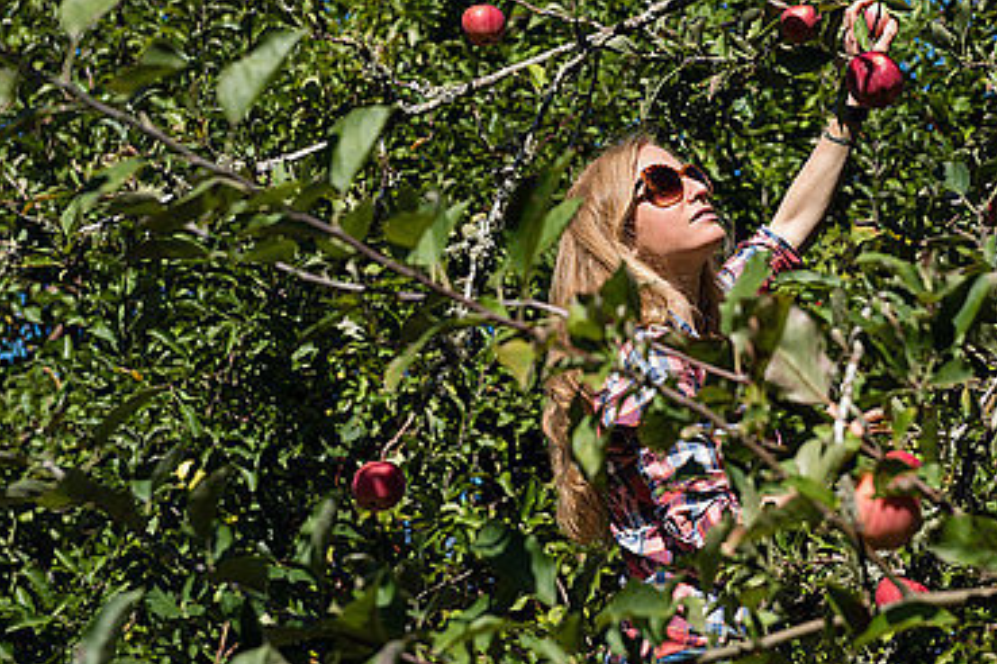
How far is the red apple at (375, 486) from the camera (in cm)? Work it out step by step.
Opposite edges: (350, 486), (406, 486)
Real span ≈ 9.9 cm
Apparent span = 406 - 350 = 56 px
Focal length ≈ 1340 px
Distance from the camera = focal length · real span / apparent span = 1340 · 9.9 / 56 = 236.9 cm
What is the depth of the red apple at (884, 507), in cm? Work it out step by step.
Opposite edges: (887, 452), (887, 550)
Real span ≈ 10.0 cm
Apparent span = 550 - 452 = 98 px
Distance from the camera = focal length · real span / apparent span = 1340 · 10.0 / 98 = 136.7 cm
